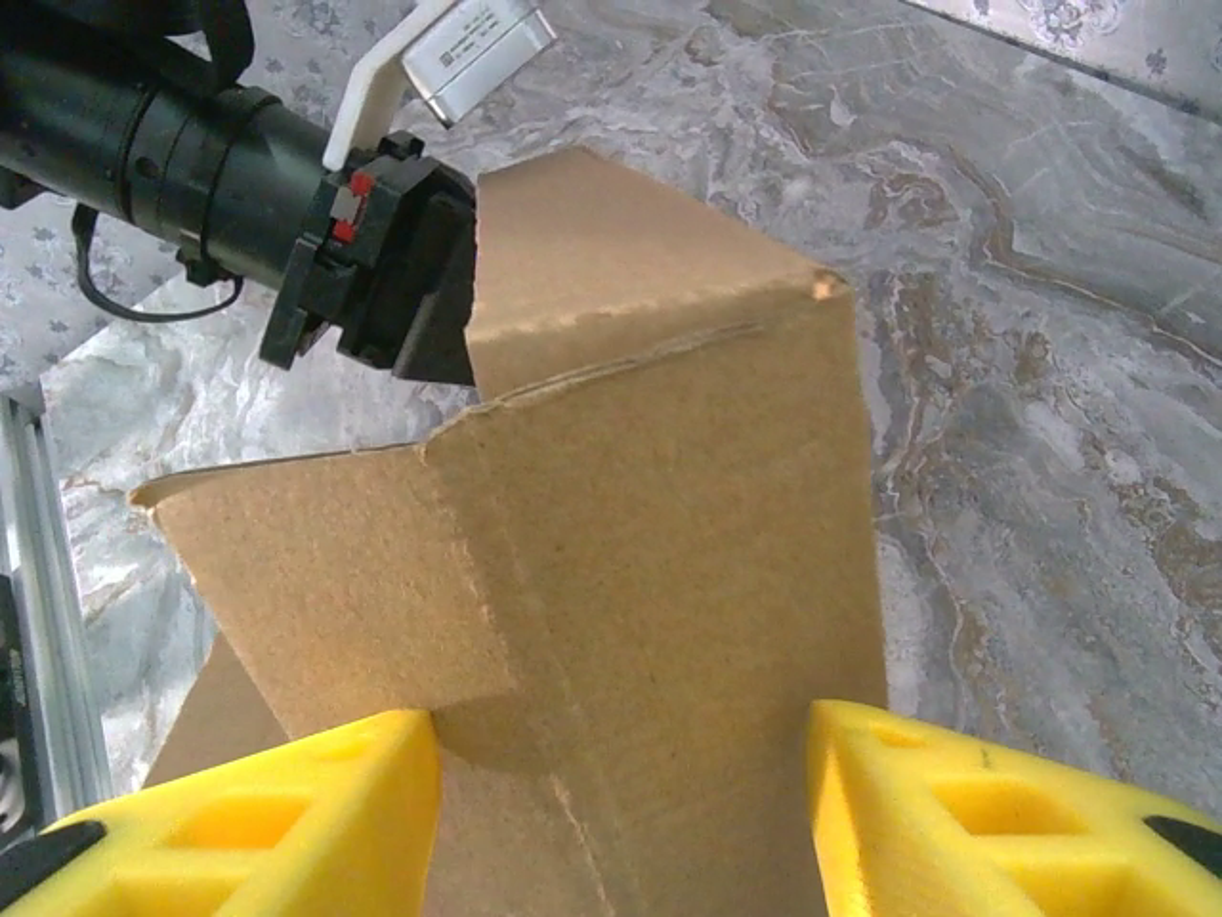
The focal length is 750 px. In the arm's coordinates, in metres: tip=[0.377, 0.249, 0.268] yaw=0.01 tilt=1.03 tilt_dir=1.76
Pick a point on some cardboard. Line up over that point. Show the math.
Cardboard: at (613, 574)
Spot straight below the gripper: (622, 741)
Offset right in the image ≈ 0.006 m
Offset up in the image ≈ 0.012 m
Image right, in the arm's axes = (cos(yaw), sin(yaw)) = (cos(0.01), sin(0.01)) = (1.000, 0.010)
Image up, in the arm's axes = (-sin(yaw), cos(yaw)) = (-0.010, 1.000)
Move = offset right × image right + offset up × image up = 0.006 × (1.000, 0.010) + 0.012 × (-0.010, 1.000) = (0.006, 0.012) m
New position = tip + move = (0.377, 0.249) + (0.006, 0.012) = (0.383, 0.261) m
Length of the move = √(0.006² + 0.012²) = 0.013 m
Lined up already (within 0.02 m)? 0.013 < 0.02, so yes
